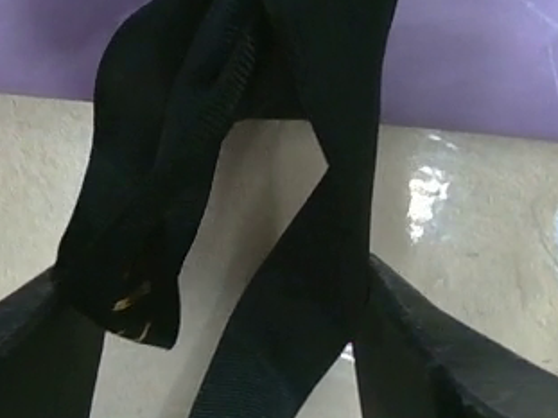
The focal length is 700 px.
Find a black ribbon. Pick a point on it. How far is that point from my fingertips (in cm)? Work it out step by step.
Where the fingertips would meet: at (227, 265), depth ≈ 14.8 cm
Black ribbon: at (273, 22), depth ≈ 9.0 cm
Forward = object depth − fingertip depth = 9.0 − 14.8 = -5.8 cm
Right of the fingertips ≈ 0.9 cm
Down from the fingertips ≈ -4.1 cm
Distance = √(forward² + right² + down²) = √((-5.8)² + 0.9² + (-4.1)²) = 7.2 cm
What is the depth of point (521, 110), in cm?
11.7
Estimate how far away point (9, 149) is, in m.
0.164
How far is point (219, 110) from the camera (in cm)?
10.1
